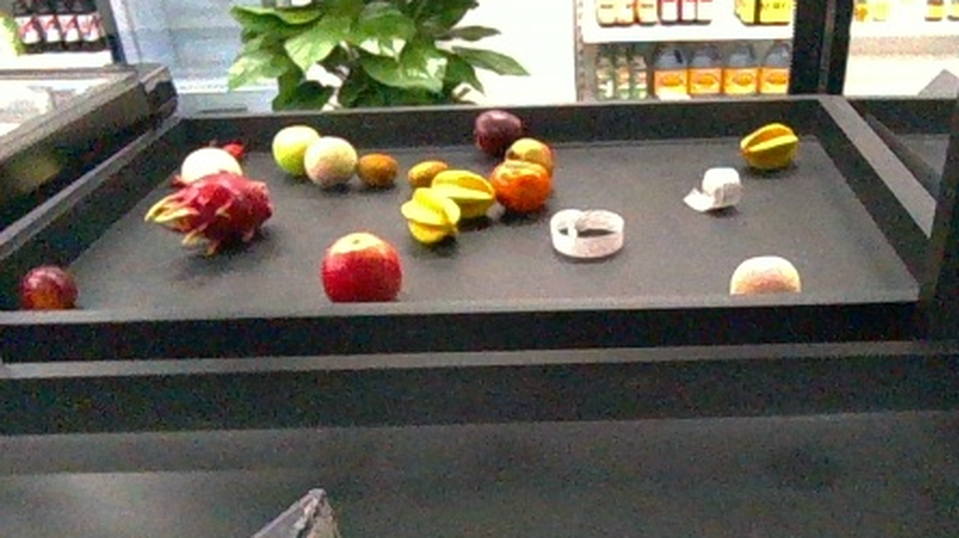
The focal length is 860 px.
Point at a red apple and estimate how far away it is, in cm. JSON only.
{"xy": [363, 271], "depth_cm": 100.8}
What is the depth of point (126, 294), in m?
1.074
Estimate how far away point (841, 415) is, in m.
0.845
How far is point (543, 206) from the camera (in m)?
1.282
